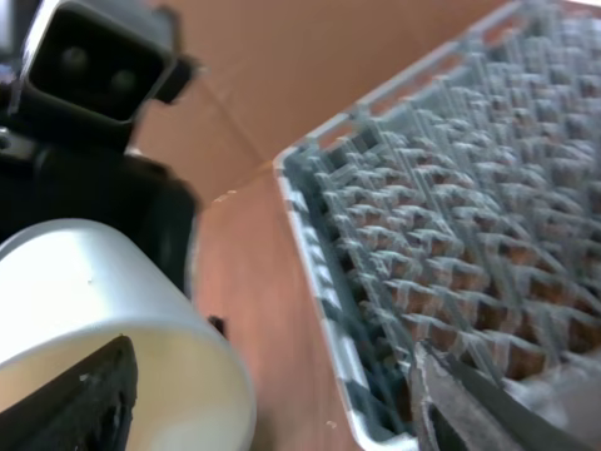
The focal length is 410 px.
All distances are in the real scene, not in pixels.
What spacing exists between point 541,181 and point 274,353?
383 mm

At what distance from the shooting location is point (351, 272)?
539 mm

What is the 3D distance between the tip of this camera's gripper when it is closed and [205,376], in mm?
24

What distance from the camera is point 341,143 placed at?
26.54 inches

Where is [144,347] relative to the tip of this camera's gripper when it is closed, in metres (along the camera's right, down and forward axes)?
(-0.032, -0.003, 0.006)

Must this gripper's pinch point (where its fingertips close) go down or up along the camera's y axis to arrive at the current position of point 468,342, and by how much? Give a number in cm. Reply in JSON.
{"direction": "down", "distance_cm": 7.9}

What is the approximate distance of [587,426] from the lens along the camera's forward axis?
301mm

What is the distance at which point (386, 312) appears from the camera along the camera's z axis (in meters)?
0.472

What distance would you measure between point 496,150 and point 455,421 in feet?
1.741

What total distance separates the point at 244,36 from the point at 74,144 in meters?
0.640

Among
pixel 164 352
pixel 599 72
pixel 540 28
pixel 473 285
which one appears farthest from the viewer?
pixel 540 28

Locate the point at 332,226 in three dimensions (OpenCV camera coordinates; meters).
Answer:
(0.046, 0.001, 0.613)

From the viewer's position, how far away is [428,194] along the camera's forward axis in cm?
55.5

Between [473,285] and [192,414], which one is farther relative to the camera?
[473,285]

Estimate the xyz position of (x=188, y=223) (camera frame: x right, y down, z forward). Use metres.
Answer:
(-0.050, -0.001, 0.179)

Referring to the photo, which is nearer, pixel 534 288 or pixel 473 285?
pixel 534 288

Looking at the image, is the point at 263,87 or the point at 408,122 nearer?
the point at 408,122

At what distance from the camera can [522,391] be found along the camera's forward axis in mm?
280

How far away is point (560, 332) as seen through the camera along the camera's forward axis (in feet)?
1.218

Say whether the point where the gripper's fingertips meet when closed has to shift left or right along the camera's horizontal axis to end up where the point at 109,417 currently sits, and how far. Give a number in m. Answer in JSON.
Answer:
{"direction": "left", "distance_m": 0.036}

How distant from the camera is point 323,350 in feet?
1.651

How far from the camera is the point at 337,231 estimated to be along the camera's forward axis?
0.603 m

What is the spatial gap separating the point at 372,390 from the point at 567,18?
568 mm

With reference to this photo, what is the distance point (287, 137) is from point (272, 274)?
33.9 cm

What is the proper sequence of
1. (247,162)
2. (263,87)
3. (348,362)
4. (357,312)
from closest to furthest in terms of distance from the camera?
(348,362)
(357,312)
(263,87)
(247,162)

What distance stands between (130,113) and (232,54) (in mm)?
639

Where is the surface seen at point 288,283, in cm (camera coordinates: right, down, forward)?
(-1.9, 8.7, 61.2)
